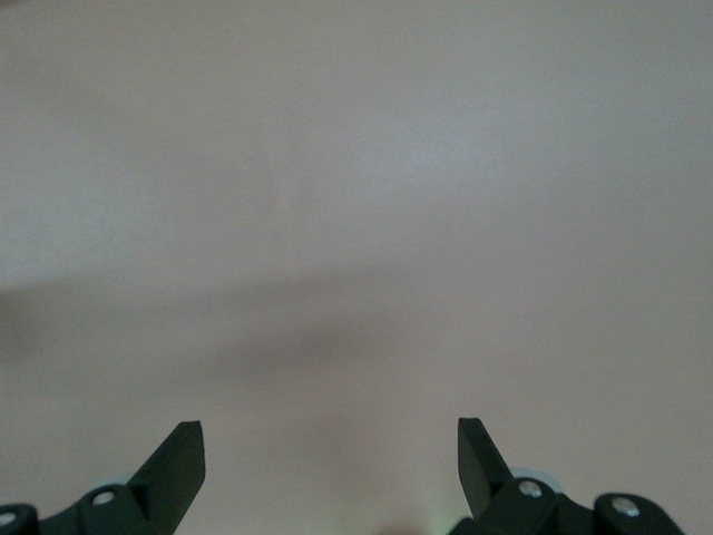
Distance to the surface at 33,25 exceeds distance to the surface at 502,507 by how much? Tell me briefly.
By about 52 centimetres.

Please report the distance between the lens and the surface at 421,104. Tell me briefly.
That's 62 centimetres.

dist the surface at 421,104 to the surface at 197,116? Tell me briefly.
Roughly 33 centimetres.

Estimate how far from the lens the surface at 264,50 is. Tell me briefly.
I'd say 61 centimetres.

the surface at 572,247 further than 30 centimetres from cam
Yes

Estimate the distance from the camera to the surface at 490,140. Tell me briefly.
That's 62 centimetres.

distance camera the surface at 197,116
Tell me briefly.
63 centimetres, roughly.

